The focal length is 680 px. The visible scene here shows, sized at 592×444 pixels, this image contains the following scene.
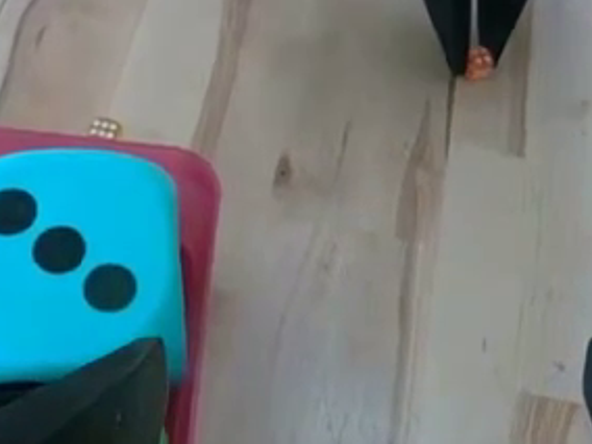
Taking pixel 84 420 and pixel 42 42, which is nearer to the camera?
pixel 84 420

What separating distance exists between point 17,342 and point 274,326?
12.5 cm

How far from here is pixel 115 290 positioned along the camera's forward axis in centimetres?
22.2

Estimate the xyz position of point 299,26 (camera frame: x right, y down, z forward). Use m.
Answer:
(0.002, -0.109, 0.381)

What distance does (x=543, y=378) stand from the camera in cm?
31.8

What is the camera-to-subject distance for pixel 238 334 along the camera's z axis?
1.005 feet

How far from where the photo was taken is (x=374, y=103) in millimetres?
367

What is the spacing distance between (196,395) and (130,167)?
0.10 m

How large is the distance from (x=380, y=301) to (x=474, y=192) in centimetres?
8.2

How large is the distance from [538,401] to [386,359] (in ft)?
0.25

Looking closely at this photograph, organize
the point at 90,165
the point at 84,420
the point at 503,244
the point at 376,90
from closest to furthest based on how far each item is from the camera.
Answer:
the point at 84,420
the point at 90,165
the point at 503,244
the point at 376,90

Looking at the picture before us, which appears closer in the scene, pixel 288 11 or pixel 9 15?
pixel 9 15

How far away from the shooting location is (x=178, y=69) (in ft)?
1.17

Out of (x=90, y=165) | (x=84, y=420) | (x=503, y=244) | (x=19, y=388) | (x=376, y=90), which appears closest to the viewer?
(x=84, y=420)

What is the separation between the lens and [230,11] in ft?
1.24

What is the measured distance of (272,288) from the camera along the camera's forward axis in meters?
0.32

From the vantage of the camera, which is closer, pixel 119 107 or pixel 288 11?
pixel 119 107

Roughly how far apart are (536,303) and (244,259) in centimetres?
14.7

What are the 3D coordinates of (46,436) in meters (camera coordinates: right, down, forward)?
(-0.026, 0.023, 0.071)

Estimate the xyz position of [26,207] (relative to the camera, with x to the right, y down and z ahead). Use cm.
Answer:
(-9.0, -0.5, 23.0)

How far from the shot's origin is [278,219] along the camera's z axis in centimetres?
33.2

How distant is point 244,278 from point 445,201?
0.369 ft

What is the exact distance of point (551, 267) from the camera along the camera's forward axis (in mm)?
342
